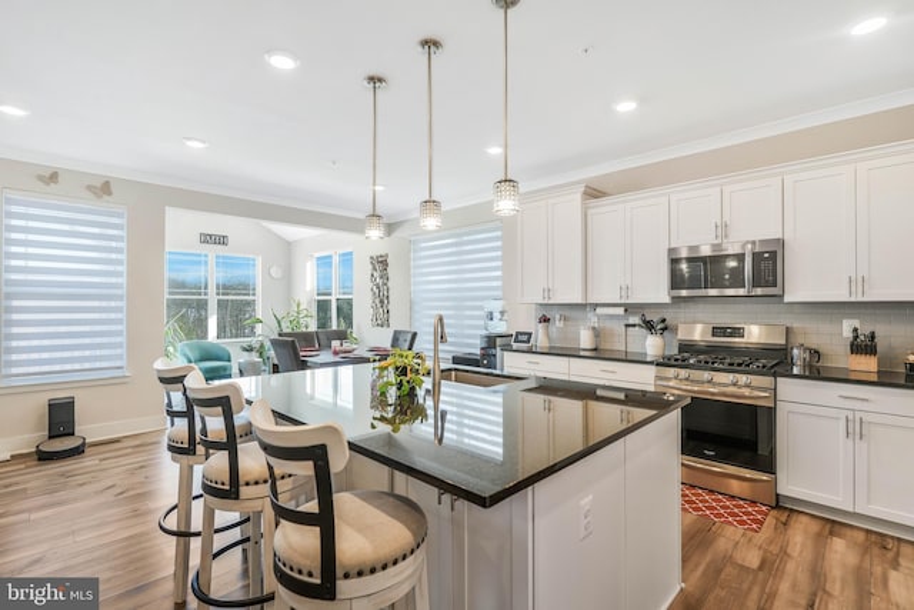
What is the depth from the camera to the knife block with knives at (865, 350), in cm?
293.0
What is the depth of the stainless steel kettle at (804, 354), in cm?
314.8
